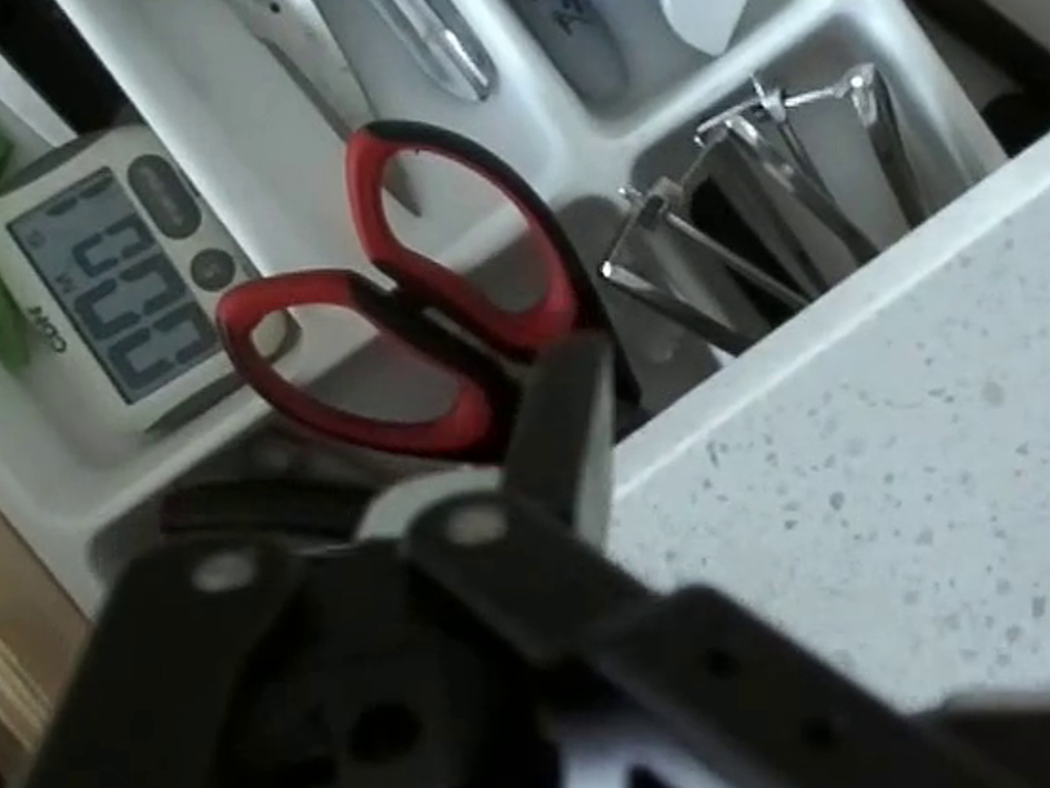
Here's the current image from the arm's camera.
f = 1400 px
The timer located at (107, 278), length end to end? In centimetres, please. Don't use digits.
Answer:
Nine centimetres.
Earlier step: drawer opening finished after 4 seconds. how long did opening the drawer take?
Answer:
Opening the drawer took 4 seconds.
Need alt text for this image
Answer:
Robot gripper over an open kitchen drawer of utensils beside a speckled countertop.
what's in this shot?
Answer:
A dark gripper is reaching over an open drawer with a light plastic organizer holding a digital device, red and black handles and some metal utensils, next to a speckled white countertop.
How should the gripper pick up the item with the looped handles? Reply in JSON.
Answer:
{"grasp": "close on one of the looped handles", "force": "moderate", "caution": "lift slowly so it doesn't snag on nearby items, and keep any blades pointed away from people"}
